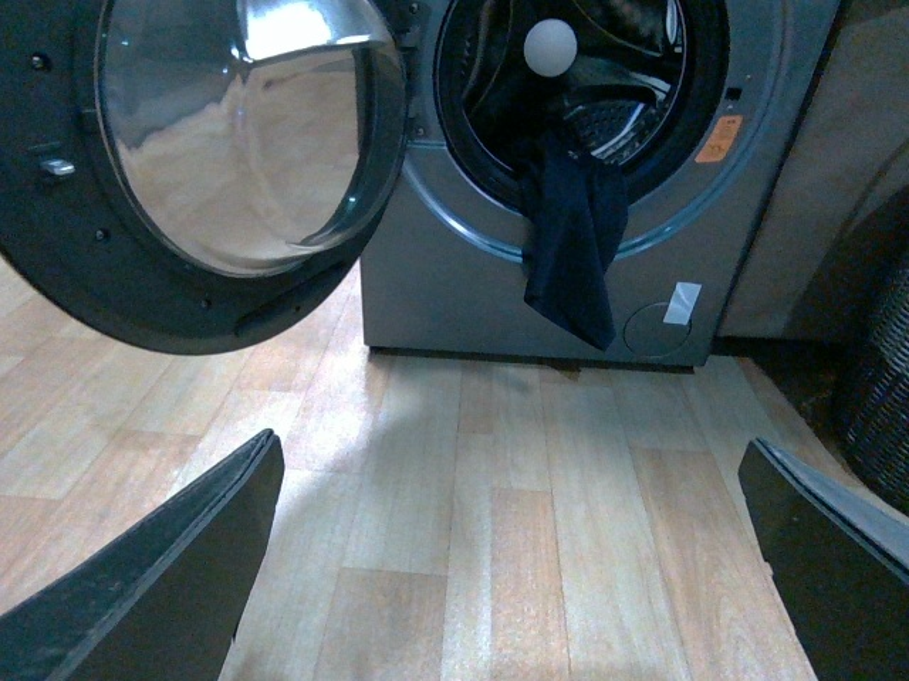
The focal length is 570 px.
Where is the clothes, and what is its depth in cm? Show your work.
Pixel: (571, 241)
Opposite edges: (531, 231), (620, 243)
Apparent size = √((620 - 531)² + (243 - 231)²) = 90 px
Actual size ≈ 13.8 cm
Distance from the camera = focal length · actual size / apparent size = 570 · 13.8 / 90 = 87.4 cm
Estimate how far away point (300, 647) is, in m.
0.599
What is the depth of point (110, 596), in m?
0.063
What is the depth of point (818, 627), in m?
0.083
